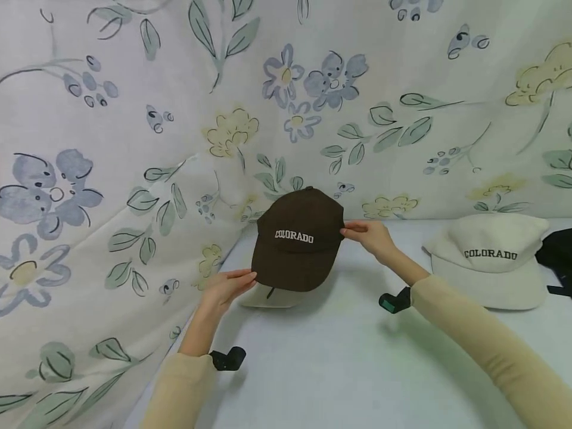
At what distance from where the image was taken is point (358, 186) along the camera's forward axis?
0.66 meters

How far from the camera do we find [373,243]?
47.5 centimetres

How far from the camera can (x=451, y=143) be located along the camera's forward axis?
532mm

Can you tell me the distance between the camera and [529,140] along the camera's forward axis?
19.49 inches

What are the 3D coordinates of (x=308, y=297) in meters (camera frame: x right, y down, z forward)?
(0.046, 0.193, 0.581)

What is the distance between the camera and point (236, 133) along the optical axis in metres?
0.57

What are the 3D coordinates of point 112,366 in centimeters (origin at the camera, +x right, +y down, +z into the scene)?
(-26.0, 25.3, 42.8)

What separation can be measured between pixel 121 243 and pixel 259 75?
401 millimetres

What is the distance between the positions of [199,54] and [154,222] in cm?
32.8

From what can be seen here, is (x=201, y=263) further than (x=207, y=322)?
Yes

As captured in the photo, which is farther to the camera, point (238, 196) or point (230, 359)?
point (238, 196)

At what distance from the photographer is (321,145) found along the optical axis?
61.1 cm

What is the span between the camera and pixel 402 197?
2.149 ft

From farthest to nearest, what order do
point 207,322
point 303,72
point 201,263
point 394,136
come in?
point 201,263 → point 394,136 → point 303,72 → point 207,322

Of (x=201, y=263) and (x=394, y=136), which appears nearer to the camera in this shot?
(x=394, y=136)

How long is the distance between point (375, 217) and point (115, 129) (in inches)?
23.46

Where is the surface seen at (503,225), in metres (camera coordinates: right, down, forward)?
(0.409, 0.023, 0.511)

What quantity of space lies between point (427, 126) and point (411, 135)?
0.03 meters

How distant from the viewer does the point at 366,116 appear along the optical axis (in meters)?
0.54

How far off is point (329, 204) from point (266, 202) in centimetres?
27.8

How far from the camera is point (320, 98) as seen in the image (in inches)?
20.50

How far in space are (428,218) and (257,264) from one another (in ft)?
1.48

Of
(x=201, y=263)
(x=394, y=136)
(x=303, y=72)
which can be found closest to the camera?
(x=303, y=72)
